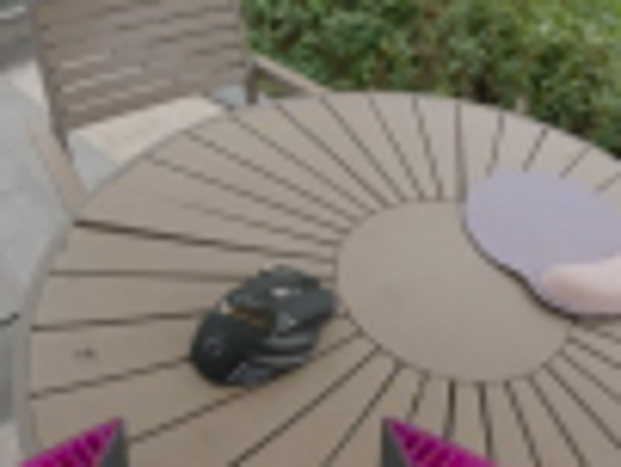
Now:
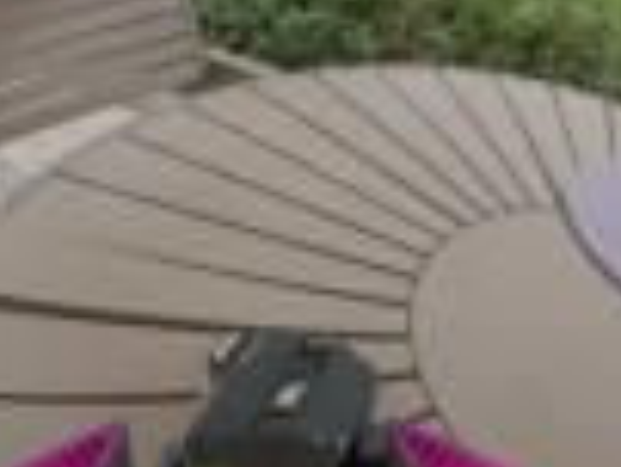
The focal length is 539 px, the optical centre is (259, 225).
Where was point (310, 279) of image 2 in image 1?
[287, 228]
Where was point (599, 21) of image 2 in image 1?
[606, 45]
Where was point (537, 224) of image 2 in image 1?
[438, 208]
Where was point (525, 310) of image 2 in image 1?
[407, 256]
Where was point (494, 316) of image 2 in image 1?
[387, 257]
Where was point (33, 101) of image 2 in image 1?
[114, 93]
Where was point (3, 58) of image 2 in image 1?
[91, 58]
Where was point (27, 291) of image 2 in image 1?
[131, 225]
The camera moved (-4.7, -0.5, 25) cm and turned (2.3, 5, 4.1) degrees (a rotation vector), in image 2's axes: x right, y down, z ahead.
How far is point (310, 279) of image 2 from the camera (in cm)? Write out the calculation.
Match in image 1: (287, 228)
Lens distortion: small
Without the rotation = (287, 228) rotated by (-2.3, -5, -4.1) degrees = (241, 249)
Parallax in x = 241 − 310 = -69 px
Pixels from centre = 241 − 259 = -18 px
Depth = (focal length × move right − pixels from centre × move ahead) / parallax = (539 × (-4.7) − (-18) × 25) / (-69) = (-2533.3 − (-450)) / (-69) = -2083.3 / (-69) = 30.2 cm
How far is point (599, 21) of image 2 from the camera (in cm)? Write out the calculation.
Match in image 1: (606, 45)
Lens distortion: too large to triangulate
Depth ≈ 129.6 cm
